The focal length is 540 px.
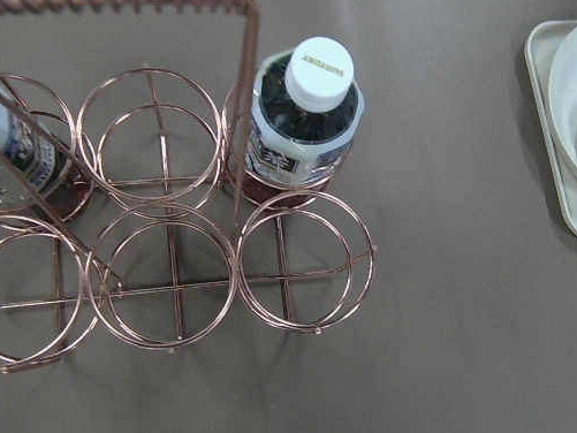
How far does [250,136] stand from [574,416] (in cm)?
37.3

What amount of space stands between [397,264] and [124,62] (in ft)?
0.946

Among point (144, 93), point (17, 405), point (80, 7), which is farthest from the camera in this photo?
point (144, 93)

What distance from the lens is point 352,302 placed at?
0.446m

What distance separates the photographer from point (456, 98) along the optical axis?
0.499 m

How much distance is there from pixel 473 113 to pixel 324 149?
0.275 m

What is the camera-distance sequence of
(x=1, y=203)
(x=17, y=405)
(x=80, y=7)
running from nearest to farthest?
(x=80, y=7) → (x=1, y=203) → (x=17, y=405)

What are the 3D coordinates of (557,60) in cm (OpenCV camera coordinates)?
(25.3, -14.7, 49.5)

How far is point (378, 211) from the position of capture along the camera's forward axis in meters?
0.465

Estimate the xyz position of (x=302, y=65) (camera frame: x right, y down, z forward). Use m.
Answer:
(0.006, -0.069, 0.244)

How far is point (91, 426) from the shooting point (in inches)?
15.65

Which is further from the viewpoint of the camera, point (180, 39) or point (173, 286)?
point (180, 39)

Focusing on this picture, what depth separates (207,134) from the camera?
457mm

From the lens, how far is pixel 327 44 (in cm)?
24.5

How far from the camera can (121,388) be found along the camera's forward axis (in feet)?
1.331

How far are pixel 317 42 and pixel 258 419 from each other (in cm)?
29.4

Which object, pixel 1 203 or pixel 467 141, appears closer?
pixel 1 203

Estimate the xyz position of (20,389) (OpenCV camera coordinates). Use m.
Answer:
(-0.196, 0.127, 0.396)

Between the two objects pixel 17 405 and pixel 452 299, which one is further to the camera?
pixel 452 299

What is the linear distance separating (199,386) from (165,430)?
0.039 meters

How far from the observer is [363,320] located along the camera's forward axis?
1.454ft

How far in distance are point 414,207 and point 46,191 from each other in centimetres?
29.4

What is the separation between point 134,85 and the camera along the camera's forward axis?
455 mm
